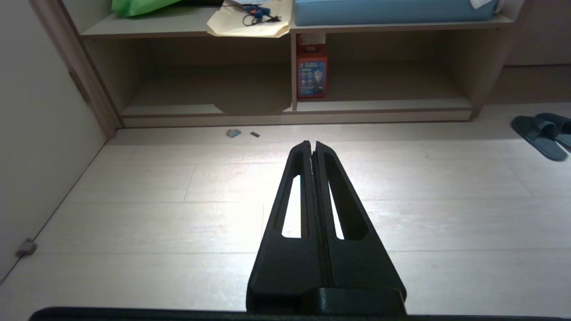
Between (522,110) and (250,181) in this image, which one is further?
(522,110)

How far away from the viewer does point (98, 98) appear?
47.03 inches

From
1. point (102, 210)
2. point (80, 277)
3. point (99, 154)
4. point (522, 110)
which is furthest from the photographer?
point (522, 110)

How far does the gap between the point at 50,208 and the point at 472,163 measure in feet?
5.076

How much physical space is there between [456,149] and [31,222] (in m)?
1.554

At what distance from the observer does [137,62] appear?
4.718 ft

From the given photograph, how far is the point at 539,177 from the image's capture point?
41.34 inches

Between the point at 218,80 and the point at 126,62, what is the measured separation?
0.432 meters

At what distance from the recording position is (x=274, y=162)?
45.27 inches

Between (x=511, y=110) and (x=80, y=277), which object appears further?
(x=511, y=110)

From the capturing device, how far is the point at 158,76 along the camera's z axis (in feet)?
5.099

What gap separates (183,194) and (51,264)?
42.7 cm

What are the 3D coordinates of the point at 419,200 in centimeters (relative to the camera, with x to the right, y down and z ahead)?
(45.2, 13.2, 98.8)

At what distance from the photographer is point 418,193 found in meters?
1.012

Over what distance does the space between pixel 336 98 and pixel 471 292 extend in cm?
90.6

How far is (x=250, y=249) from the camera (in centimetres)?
86.9

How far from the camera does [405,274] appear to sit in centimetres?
79.6

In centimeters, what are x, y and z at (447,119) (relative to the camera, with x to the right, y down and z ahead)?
(72.4, -19.3, 130.5)

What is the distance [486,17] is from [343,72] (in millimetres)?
644

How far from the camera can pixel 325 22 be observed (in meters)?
1.050

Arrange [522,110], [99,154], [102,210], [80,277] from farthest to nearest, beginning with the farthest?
1. [522,110]
2. [99,154]
3. [102,210]
4. [80,277]

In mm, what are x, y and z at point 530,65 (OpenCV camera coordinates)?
(1405, -558, 1666)

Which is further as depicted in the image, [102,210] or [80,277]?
[102,210]
